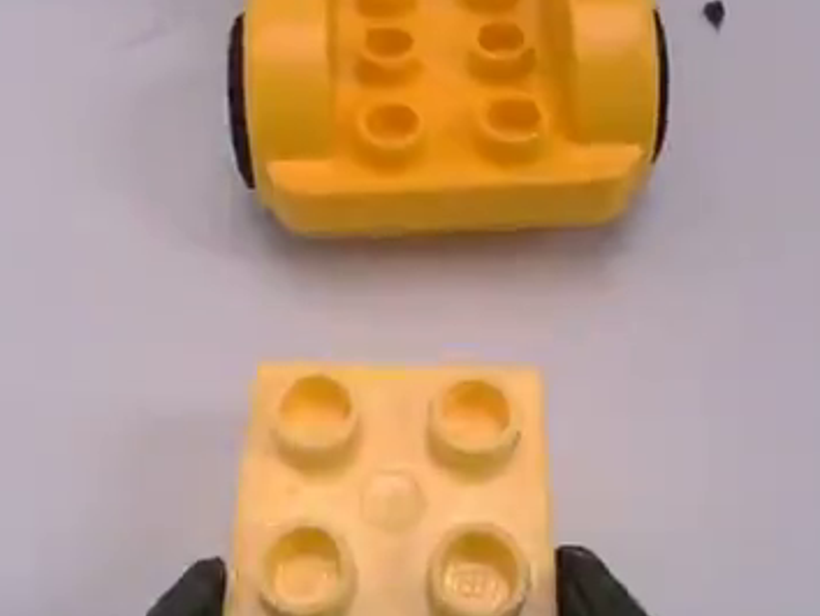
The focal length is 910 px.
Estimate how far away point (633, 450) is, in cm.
12.0
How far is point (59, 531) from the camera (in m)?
0.116
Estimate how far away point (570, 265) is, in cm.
13.8
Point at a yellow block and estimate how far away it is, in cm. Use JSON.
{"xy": [452, 70], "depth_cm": 13.2}
